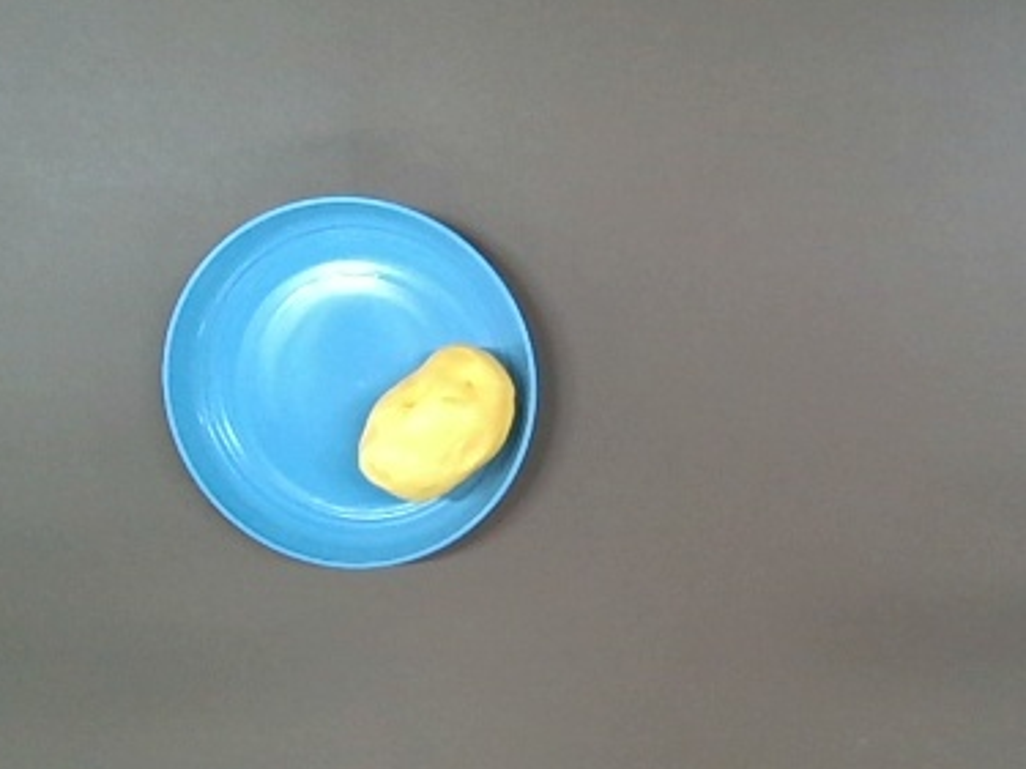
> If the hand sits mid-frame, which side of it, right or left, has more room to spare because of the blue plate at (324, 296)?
Right.
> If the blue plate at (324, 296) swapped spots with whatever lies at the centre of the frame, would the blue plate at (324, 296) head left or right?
Right.
